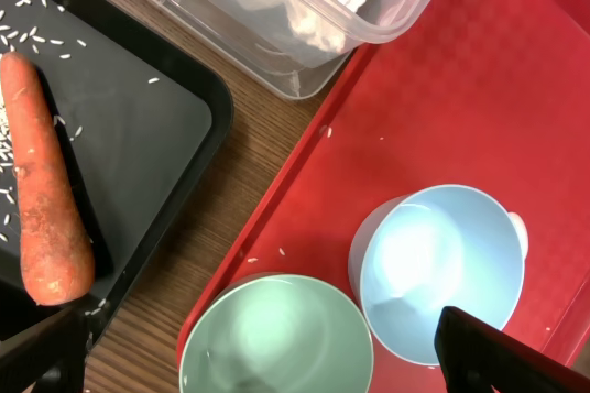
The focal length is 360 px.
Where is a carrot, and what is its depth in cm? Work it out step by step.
Location: (43, 188)
Opposite edges: (36, 74), (61, 303)
Size in the image = sqrt((61 - 36)**2 + (303 - 74)**2) = 230 px
Actual size ~ 13.7 cm
Depth = focal length * actual size / size in the image = 360 * 13.7 / 230 = 21.4 cm
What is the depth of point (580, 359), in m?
0.32
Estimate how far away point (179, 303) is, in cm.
25.0
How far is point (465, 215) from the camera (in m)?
0.26
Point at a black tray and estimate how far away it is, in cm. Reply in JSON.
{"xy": [151, 131], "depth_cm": 23.5}
